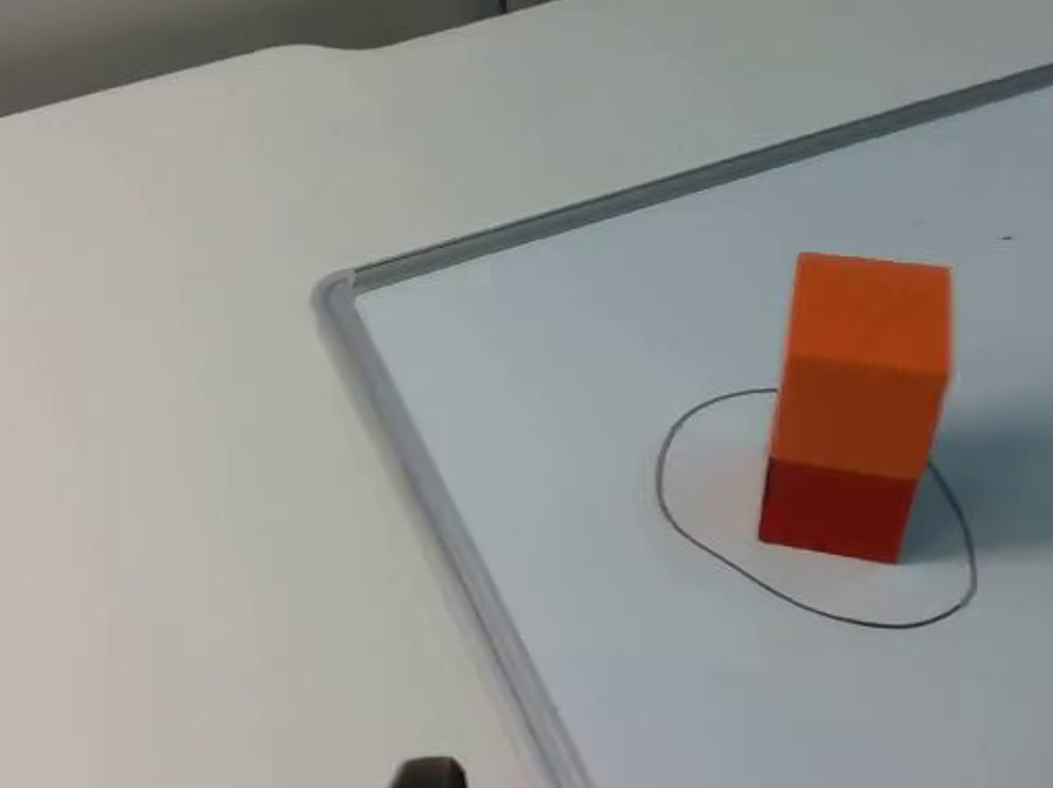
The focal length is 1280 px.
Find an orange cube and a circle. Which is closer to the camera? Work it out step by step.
Orange cube: at (864, 362), depth ≈ 39.6 cm
Circle: at (692, 541), depth ≈ 47.6 cm
Comparison: 39.6 < 47.6
Closer to the camera: orange cube
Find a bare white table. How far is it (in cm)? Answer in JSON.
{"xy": [106, 478], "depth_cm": 52.3}
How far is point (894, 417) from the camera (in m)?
0.409
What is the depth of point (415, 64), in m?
0.724
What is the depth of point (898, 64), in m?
0.694
